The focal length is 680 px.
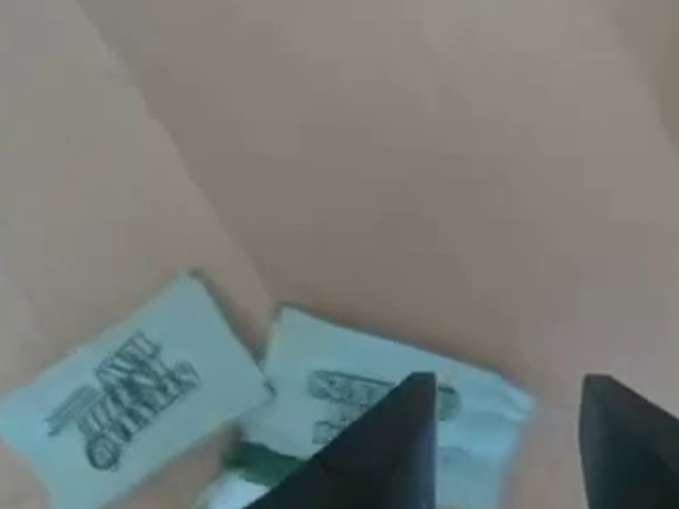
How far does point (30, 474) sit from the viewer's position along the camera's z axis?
165mm

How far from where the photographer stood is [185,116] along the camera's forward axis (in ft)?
0.49

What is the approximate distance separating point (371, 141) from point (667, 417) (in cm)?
8.6

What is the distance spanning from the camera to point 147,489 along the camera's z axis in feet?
0.54

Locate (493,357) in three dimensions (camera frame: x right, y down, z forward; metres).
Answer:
(0.034, 0.023, 0.146)

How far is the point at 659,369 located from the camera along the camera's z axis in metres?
0.14

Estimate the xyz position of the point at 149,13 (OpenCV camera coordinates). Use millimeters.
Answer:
(-37, -49, 148)

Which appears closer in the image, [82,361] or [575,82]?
[575,82]

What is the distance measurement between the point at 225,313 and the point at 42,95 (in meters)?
0.06

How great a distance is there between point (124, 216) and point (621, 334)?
0.362 feet

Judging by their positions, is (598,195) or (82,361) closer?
(598,195)

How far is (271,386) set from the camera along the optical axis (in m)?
0.15

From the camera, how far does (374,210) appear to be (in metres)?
0.15

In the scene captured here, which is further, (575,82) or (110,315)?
(110,315)

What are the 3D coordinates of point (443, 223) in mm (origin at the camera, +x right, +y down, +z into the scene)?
(22, -7, 144)

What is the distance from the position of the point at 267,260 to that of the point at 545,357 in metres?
0.06

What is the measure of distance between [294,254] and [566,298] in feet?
0.20

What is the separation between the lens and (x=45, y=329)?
160 mm

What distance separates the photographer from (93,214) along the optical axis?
155 mm

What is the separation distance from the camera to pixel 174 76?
0.489 ft
